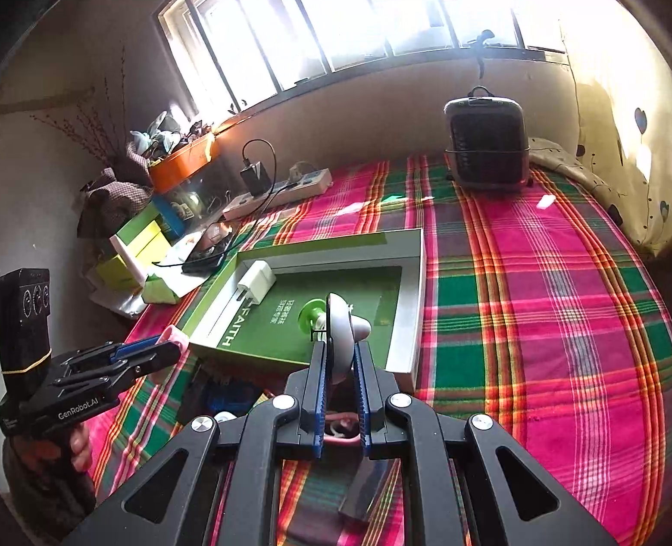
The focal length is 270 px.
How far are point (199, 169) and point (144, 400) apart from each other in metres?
0.575

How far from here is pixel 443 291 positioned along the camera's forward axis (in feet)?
0.741

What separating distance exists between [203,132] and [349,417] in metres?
0.744

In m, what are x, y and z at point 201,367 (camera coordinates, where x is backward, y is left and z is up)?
(-0.225, 0.132, -0.092)

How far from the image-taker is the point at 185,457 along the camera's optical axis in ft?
0.169

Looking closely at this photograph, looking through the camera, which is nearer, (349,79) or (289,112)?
(349,79)

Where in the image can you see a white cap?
(223, 417)

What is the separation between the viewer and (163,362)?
0.158m

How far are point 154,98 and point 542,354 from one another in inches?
40.56

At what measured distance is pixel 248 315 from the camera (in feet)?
0.950

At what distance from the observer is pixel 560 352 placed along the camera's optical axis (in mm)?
139

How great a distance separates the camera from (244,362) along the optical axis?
0.214 m

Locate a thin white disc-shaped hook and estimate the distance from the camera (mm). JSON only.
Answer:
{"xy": [342, 335], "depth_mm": 106}

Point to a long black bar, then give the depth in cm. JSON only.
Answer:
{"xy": [367, 485], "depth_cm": 12.1}

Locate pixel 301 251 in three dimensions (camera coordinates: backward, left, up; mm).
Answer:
(-307, 40, 25)

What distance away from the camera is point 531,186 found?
11.86 inches

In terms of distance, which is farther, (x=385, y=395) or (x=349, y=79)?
(x=349, y=79)

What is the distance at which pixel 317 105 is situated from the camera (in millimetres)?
516

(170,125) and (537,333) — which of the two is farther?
(170,125)

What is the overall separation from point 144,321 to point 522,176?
64.3 cm
